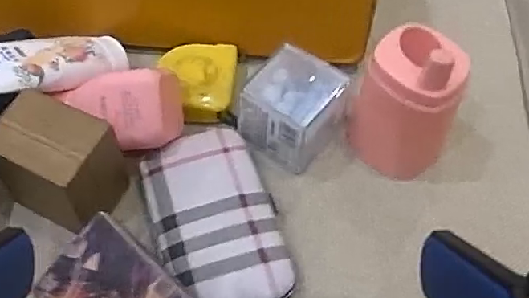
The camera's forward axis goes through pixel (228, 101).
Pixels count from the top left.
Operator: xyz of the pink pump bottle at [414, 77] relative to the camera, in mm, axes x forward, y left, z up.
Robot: (290, -91, 7)
